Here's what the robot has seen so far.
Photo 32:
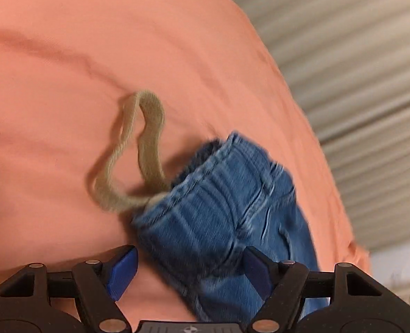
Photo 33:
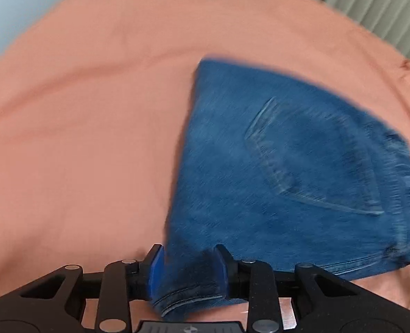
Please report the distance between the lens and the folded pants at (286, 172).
About 20.5 centimetres.

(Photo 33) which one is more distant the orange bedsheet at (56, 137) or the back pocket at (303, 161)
That would be the back pocket.

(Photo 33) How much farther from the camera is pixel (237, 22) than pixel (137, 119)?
Just about 15.8 centimetres.

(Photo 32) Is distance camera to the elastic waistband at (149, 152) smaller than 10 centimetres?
nope

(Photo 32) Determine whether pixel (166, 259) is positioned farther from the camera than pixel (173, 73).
nope

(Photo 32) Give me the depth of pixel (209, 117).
27.8 centimetres, roughly.

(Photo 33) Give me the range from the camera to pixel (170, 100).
It's roughly 24.2 centimetres from the lens.

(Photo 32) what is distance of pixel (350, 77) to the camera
About 114.2 centimetres.

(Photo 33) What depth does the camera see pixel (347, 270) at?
Roughly 17.9 centimetres.

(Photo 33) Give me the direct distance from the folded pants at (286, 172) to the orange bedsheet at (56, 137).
It's about 18.7 centimetres.

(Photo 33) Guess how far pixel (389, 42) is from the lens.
About 116.0 centimetres.

